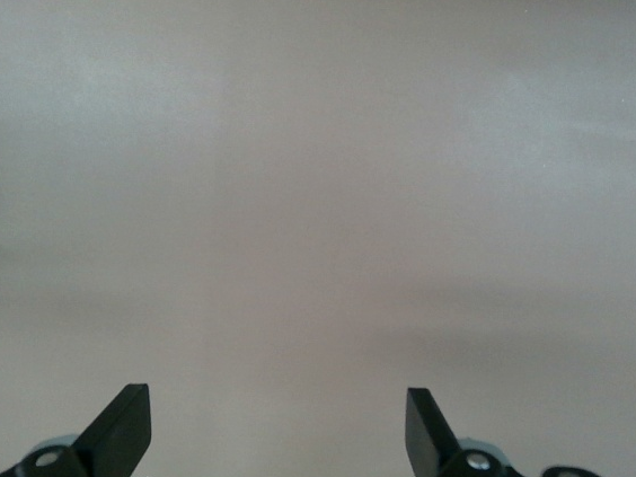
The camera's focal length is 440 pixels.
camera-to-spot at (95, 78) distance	0.536 m.
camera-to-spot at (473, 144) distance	0.560 m.
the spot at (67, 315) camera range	0.581 m.
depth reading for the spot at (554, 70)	0.548 m.
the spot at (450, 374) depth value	0.607 m.
